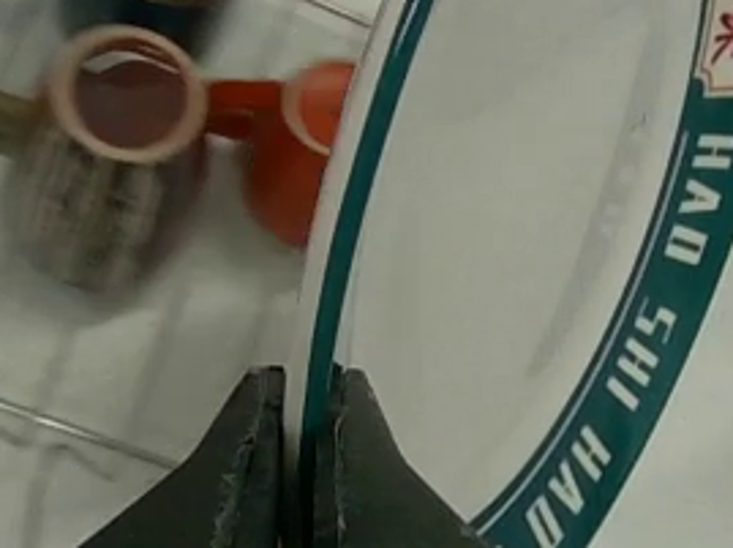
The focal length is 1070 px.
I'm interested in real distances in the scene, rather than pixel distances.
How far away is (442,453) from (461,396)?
12mm

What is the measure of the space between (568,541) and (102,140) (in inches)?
6.30

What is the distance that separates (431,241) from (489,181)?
1.8 cm

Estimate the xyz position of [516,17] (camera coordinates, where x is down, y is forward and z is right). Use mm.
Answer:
(-44, 183, 26)

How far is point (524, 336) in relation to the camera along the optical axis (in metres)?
0.222

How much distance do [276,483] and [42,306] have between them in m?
0.300

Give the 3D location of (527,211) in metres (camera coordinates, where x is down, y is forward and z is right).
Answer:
(-0.012, 0.208, 0.031)

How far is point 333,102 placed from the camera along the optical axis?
352mm

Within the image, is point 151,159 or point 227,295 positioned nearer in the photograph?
point 151,159

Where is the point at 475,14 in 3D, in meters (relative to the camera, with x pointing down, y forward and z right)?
(-0.042, 0.173, 0.018)

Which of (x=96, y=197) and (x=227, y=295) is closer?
(x=96, y=197)

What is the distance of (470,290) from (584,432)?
63mm

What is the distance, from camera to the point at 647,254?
247 mm

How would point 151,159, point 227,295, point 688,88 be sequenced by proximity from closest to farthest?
point 688,88 → point 151,159 → point 227,295

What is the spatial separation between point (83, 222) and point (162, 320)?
79mm

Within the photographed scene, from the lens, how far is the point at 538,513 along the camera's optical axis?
0.235 metres

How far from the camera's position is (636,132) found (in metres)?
0.231

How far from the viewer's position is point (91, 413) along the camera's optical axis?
0.375 metres

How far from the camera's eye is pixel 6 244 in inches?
15.02

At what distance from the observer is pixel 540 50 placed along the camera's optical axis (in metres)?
0.193

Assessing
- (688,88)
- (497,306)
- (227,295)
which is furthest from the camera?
(227,295)

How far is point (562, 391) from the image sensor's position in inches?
9.41
